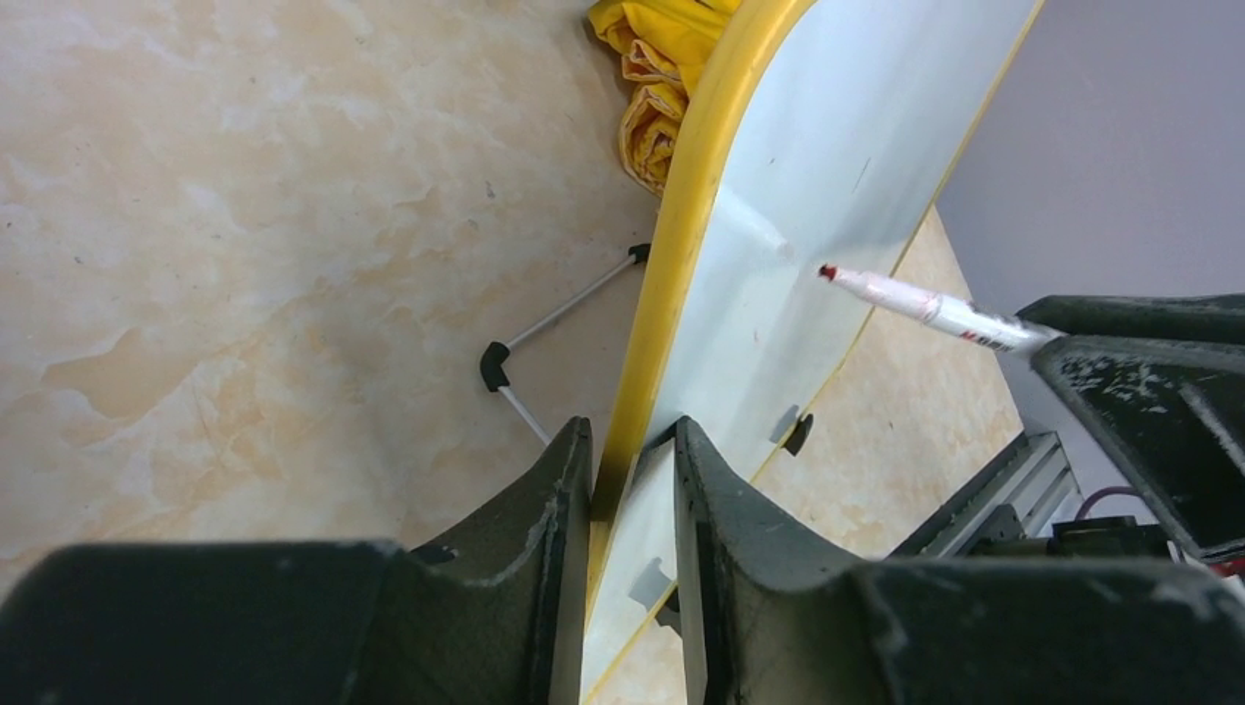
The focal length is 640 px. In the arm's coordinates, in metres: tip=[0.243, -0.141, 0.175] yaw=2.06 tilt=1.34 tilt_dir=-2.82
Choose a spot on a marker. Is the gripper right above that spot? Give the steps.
Marker: pixel (1013, 337)
Where the gripper would land: (632, 434)
Gap right in the picture ≈ 0.089 m
Gap up in the picture ≈ 0.031 m
Picture right, in the arm's axes = (cos(yaw), sin(yaw)) = (cos(2.06), sin(2.06)) = (-0.470, 0.883)
Picture up, in the arm's axes = (-sin(yaw), cos(yaw)) = (-0.883, -0.470)
Move = gap right × picture right + gap up × picture up = 0.089 × (-0.470, 0.883) + 0.031 × (-0.883, -0.470) = (-0.069, 0.064) m
Goal = tip + move = (0.243, -0.141) + (-0.069, 0.064) = (0.174, -0.077) m
Length of the move = √((-0.069)² + 0.064²) = 0.094 m
Lined up (within 0.02 m)? 0.094 ≥ 0.02, so no
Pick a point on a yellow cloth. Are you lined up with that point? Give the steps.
Yellow cloth: pixel (662, 33)
Where the gripper would land: (632, 434)
Gap right in the picture ≈ 0.096 m
Gap up in the picture ≈ 0.307 m
Picture right, in the arm's axes = (cos(yaw), sin(yaw)) = (cos(2.06), sin(2.06)) = (-0.470, 0.883)
Picture up, in the arm's axes = (-sin(yaw), cos(yaw)) = (-0.883, -0.470)
Move = gap right × picture right + gap up × picture up = 0.096 × (-0.470, 0.883) + 0.307 × (-0.883, -0.470) = (-0.316, -0.060) m
Goal = tip + move = (0.243, -0.141) + (-0.316, -0.060) = (-0.073, -0.201) m
Length of the move = √((-0.316)² + (-0.060)²) = 0.322 m
Lined up (within 0.02 m)? 0.322 ≥ 0.02, so no
